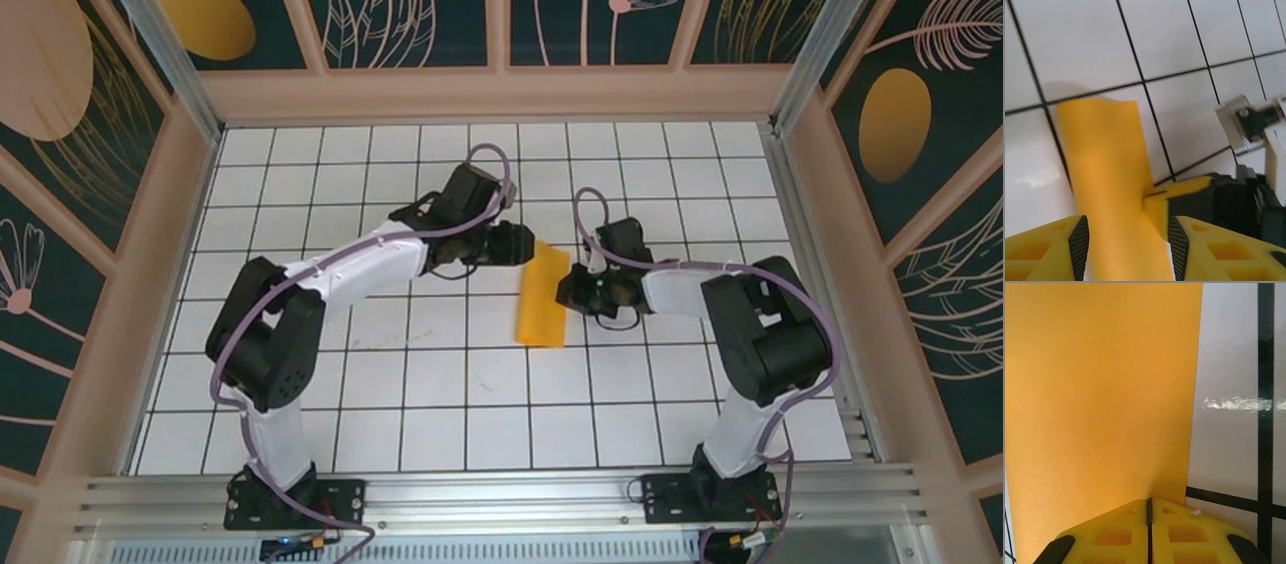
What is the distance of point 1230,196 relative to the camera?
0.568ft

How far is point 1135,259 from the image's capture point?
0.201m

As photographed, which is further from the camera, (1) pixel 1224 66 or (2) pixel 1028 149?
(1) pixel 1224 66

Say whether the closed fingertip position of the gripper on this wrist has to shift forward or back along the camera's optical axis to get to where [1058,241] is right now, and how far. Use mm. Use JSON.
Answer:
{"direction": "back", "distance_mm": 27}

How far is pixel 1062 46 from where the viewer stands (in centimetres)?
19.0

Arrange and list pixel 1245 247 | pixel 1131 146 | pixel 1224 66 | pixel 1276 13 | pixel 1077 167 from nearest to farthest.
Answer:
pixel 1245 247 < pixel 1077 167 < pixel 1131 146 < pixel 1224 66 < pixel 1276 13

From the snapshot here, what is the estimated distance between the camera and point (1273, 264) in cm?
5.9

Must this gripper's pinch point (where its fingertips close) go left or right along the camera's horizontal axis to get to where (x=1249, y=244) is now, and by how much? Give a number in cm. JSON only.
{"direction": "right", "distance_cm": 3.6}

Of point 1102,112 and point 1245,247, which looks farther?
point 1102,112

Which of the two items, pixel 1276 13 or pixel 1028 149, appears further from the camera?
pixel 1276 13

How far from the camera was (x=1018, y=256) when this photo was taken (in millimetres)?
63

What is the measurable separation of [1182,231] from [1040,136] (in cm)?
13.9

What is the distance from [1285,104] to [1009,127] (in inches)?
7.39

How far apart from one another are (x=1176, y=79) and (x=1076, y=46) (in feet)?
0.369

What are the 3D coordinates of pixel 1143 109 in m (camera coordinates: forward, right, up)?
(0.229, -0.002, 0.030)

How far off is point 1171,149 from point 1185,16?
158mm

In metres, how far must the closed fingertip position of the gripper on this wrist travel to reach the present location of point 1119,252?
0.115

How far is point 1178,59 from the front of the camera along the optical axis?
0.261 metres

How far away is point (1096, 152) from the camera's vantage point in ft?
0.620

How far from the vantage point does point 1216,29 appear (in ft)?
0.998

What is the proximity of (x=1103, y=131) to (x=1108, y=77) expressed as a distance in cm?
5.3

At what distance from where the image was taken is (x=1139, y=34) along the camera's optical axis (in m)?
0.236

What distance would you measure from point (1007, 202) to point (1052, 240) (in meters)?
0.115

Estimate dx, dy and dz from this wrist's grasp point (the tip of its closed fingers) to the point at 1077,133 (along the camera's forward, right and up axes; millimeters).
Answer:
(88, -48, 40)

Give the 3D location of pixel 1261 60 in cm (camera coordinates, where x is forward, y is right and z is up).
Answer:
(35.2, 16.8, 11.7)

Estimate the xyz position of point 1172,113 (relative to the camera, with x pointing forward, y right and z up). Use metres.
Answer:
(0.249, 0.028, 0.029)

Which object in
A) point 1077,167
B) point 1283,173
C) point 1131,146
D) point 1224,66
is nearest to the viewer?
point 1283,173
